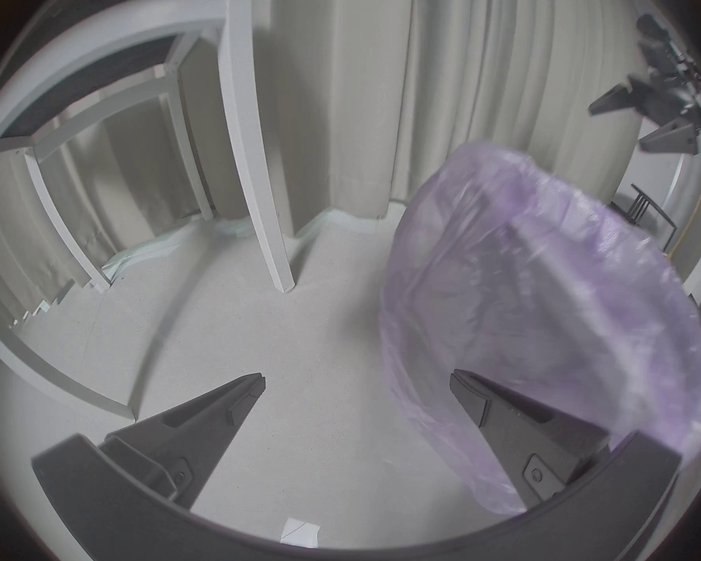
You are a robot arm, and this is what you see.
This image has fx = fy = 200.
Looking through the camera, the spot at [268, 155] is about 28.8 cm away.
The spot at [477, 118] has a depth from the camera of 32.0 cm.
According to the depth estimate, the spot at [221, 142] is 31.4 cm from the camera.
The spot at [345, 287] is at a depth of 35.1 cm.
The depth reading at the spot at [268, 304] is 32.1 cm.
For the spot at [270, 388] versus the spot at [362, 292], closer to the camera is the spot at [270, 388].
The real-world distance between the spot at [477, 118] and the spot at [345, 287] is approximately 46.6 cm.
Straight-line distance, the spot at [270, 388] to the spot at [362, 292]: 20.6 cm.
